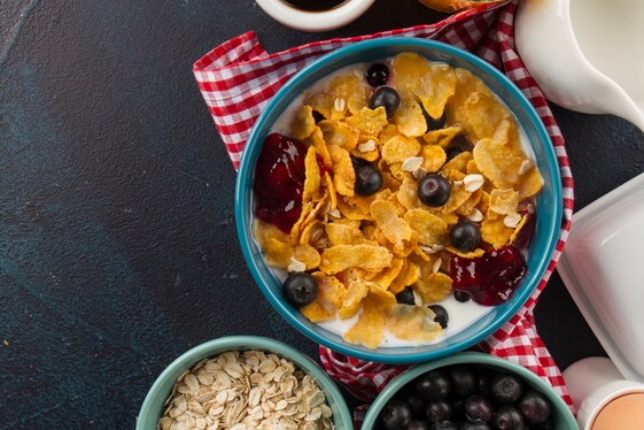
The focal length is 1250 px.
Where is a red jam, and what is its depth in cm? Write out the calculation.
Location: (279, 181)
Opposite edges: (278, 228), (281, 135)
Size in the image = √((281 − 278)² + (228 − 135)²) = 93 px
Real size ≈ 4.4 cm
Distance from the camera = focal length × real size / size in the image = 1250 × 4.4 / 93 = 59.1 cm
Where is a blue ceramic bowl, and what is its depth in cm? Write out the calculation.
Location: (543, 199)
Opposite edges: (235, 190), (561, 199)
Size in the image = √((561 − 235)² + (199 − 190)²) = 326 px
Real size ≈ 15.3 cm
Distance from the camera = focal length × real size / size in the image = 1250 × 15.3 / 326 = 58.7 cm
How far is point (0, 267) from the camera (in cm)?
66.4
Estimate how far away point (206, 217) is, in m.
0.656
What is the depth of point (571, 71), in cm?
56.2
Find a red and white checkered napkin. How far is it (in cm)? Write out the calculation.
Location: (472, 31)
Opposite edges: (251, 35), (568, 400)
Size in the image = √((568 − 251)² + (400 − 35)²) = 483 px
Real size ≈ 23.9 cm
Distance from the camera = focal length × real size / size in the image = 1250 × 23.9 / 483 = 61.9 cm
